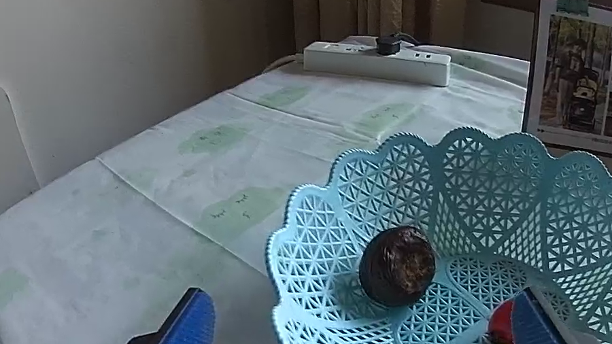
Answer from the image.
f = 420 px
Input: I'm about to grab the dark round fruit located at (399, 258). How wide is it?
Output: 0.040 m
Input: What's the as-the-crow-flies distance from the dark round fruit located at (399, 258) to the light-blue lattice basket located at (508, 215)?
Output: 0.092 m
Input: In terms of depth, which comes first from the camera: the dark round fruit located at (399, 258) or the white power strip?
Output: the dark round fruit
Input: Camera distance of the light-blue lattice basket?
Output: 0.254 m
